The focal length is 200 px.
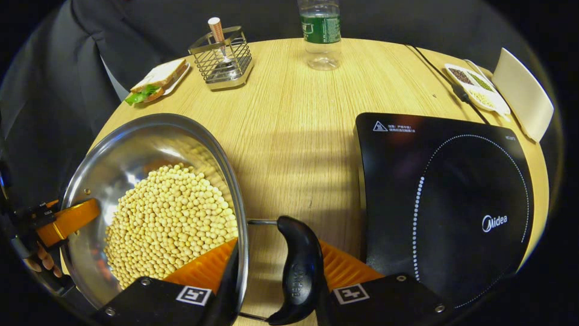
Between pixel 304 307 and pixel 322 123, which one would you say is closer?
pixel 304 307

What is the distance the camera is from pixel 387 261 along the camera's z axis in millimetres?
115

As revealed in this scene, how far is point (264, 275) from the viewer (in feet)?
0.497

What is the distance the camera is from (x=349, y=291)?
6.1cm

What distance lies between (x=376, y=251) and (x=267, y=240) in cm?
9.8

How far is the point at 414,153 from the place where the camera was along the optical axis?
0.163 meters

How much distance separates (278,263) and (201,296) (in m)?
0.113

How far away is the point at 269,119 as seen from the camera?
0.849 feet

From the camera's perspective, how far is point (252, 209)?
0.627 feet

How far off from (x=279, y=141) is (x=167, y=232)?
17.4 centimetres

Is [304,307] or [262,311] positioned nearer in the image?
[304,307]

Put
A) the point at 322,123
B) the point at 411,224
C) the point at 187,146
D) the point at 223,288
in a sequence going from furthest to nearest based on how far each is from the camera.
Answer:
the point at 322,123, the point at 187,146, the point at 411,224, the point at 223,288

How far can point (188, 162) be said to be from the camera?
196 millimetres

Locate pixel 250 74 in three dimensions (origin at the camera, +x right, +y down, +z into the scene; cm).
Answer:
(-6.6, -18.8, 33.0)

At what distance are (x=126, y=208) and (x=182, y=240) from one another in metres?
0.104

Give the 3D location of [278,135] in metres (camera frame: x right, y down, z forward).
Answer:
(-0.013, -0.038, 0.242)

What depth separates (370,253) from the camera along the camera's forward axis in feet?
0.396
